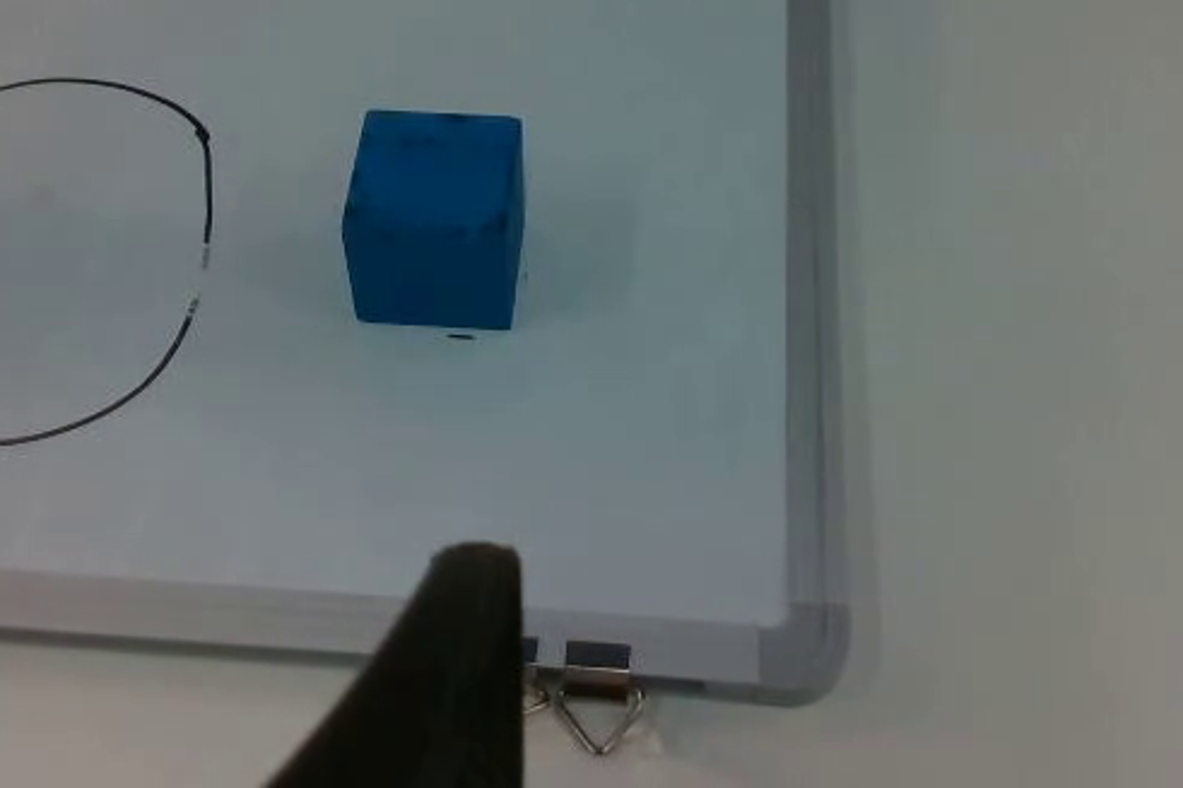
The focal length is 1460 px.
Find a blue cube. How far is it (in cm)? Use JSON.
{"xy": [437, 220], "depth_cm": 43.1}
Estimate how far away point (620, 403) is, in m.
0.448
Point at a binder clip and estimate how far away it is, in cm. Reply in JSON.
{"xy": [596, 692], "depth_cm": 39.4}
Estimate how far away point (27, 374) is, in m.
0.460
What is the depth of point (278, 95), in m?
0.536
